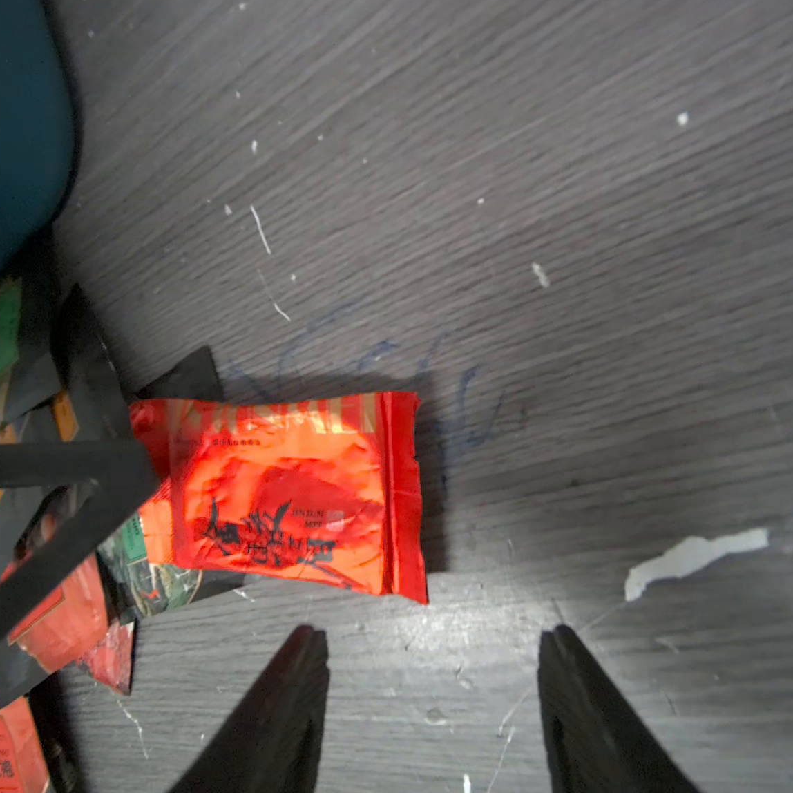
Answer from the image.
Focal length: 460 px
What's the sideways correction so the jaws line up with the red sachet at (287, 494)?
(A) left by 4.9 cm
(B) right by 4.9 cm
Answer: A
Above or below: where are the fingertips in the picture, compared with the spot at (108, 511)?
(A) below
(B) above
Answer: A
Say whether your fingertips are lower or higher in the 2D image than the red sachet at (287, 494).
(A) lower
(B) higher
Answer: A
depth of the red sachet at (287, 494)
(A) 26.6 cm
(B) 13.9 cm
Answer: B
